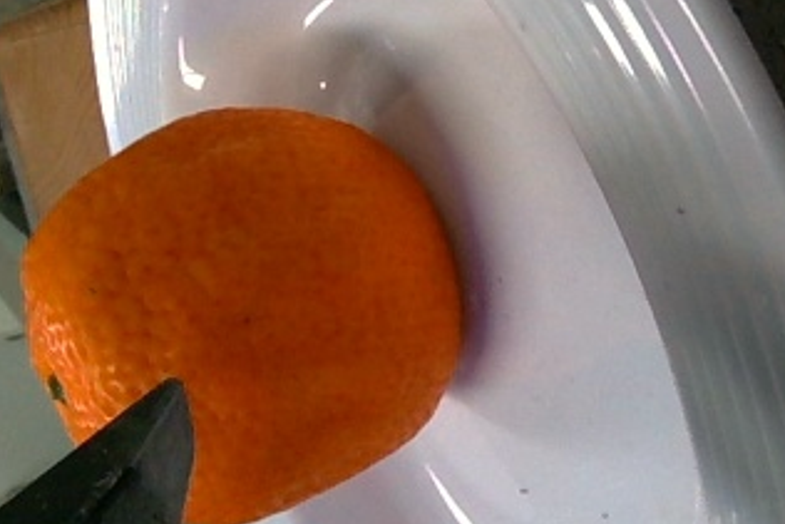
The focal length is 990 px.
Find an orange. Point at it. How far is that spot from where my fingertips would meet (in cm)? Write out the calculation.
Where the fingertips would meet: pixel (572, 405), depth ~ 10.0 cm
Orange: pixel (254, 257), depth ~ 15.5 cm
Forward = object depth - fingertip depth = 15.5 - 10.0 = 5.5 cm
Right of the fingertips ~ -4.6 cm
Down from the fingertips ~ -1.1 cm
Distance = sqrt(forward**2 + right**2 + down**2) = sqrt(5.5**2 + (-4.6)**2 + (-1.1)**2) = 7.3 cm
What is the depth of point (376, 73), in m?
0.19
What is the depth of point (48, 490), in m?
0.08
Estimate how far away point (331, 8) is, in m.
0.19
